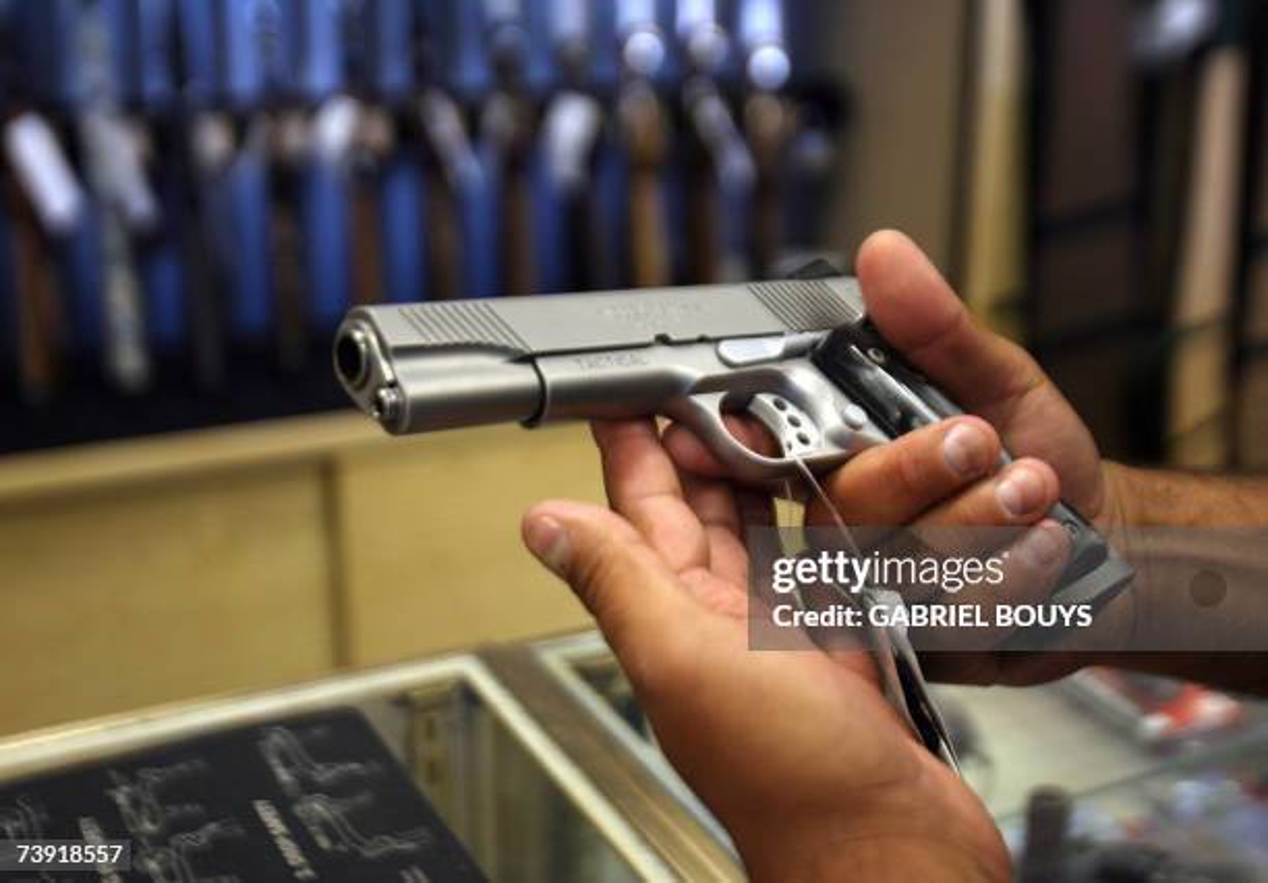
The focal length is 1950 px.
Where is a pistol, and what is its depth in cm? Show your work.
Location: (670, 378)
Opposite edges: (347, 322), (1130, 571)
Size in pixels = √((1130 - 347)² + (571 - 322)²) = 822 px
Actual size ≈ 22.8 cm
Distance from the camera = focal length · actual size / size in pixels = 1950 · 22.8 / 822 = 54.1 cm
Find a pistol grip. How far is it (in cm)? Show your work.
Location: (927, 407)
Opposite edges: (831, 336), (1117, 589)
Size in pixels = √((1117 - 831)² + (589 - 336)²) = 382 px
Actual size ≈ 10.7 cm
Distance from the camera = focal length · actual size / size in pixels = 1950 · 10.7 / 382 = 54.6 cm
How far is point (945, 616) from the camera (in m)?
0.551
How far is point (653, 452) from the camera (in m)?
0.540
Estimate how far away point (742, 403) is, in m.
0.551
